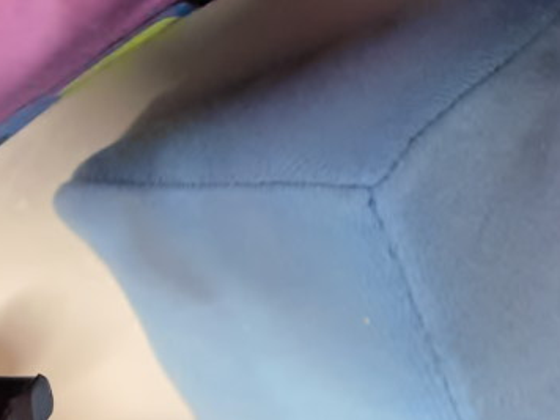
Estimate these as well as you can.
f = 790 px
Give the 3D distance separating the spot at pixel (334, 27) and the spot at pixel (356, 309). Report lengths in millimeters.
59 millimeters

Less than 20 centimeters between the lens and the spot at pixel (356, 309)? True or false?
true

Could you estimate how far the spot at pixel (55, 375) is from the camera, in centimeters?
17.8 centimeters

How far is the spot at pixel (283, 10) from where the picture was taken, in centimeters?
14.6 centimeters

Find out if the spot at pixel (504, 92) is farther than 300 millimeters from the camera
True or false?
false

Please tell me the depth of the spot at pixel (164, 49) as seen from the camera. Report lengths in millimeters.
152 millimeters

